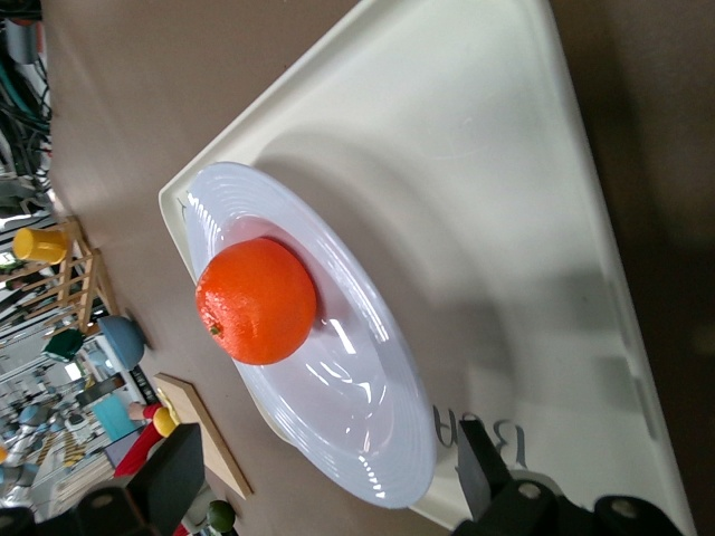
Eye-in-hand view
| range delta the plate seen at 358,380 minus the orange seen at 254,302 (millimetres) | 54 |
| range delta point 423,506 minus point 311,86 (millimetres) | 82 |
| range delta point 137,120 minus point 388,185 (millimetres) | 202 |
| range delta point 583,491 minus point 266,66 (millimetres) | -41 |
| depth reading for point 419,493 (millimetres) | 208 |
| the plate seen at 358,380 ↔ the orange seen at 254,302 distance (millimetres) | 94 |
